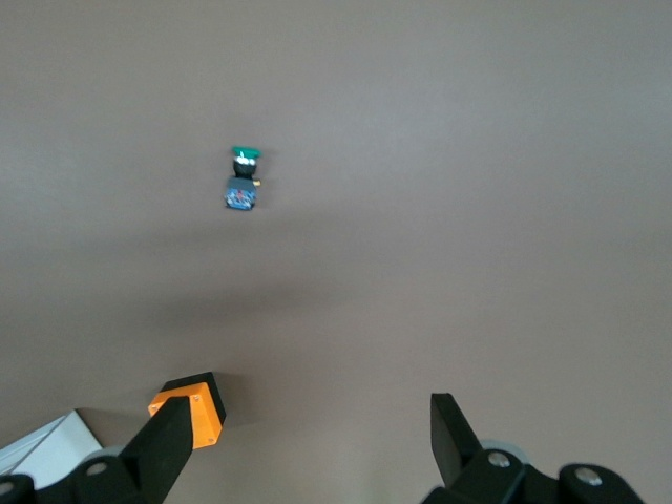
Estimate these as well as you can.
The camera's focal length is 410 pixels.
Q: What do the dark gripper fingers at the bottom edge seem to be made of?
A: Black plastic, with metal screws
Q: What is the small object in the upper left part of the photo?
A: A small toy-like figure with a green top and blue lower part
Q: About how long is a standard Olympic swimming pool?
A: 50 metres
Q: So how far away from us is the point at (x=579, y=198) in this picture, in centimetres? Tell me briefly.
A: Looks like 56.3 cm.
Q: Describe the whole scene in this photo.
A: A mostly bare, smooth grey surface is seen from a camera mounted on a gripper, whose two black fingers reach in from the bottom. A small green and blue toy-like item lies in the upper left, and an orange and black block sits near the left finger. Part of a white, box-like object shows at the lower left edge.
